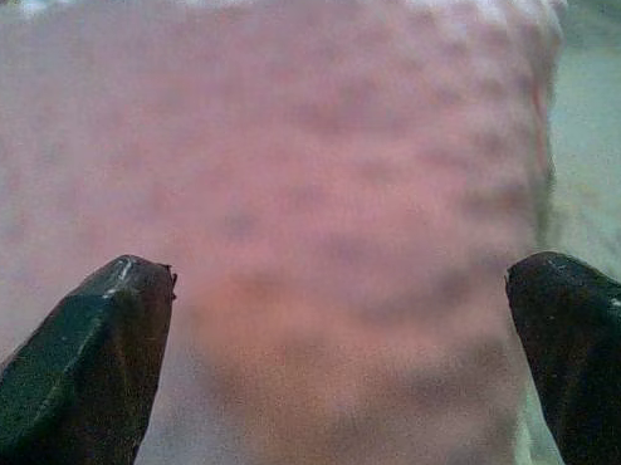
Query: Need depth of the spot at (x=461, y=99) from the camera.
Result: 15 cm, roughly.
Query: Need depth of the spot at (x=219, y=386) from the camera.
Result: 11 cm, roughly.
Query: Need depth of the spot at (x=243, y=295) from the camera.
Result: 12 cm, roughly.
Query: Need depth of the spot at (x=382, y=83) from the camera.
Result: 16 cm, roughly.
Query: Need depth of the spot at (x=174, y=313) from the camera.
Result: 11 cm, roughly.
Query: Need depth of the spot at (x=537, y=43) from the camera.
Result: 19 cm, roughly.
